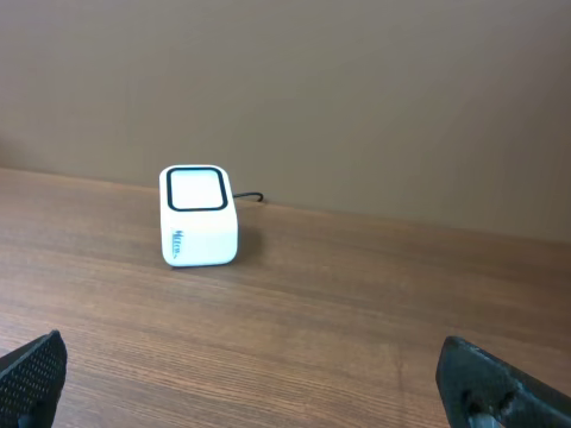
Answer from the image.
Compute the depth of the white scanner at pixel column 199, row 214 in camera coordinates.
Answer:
449 mm or so.
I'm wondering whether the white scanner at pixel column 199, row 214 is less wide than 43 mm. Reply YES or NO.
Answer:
NO
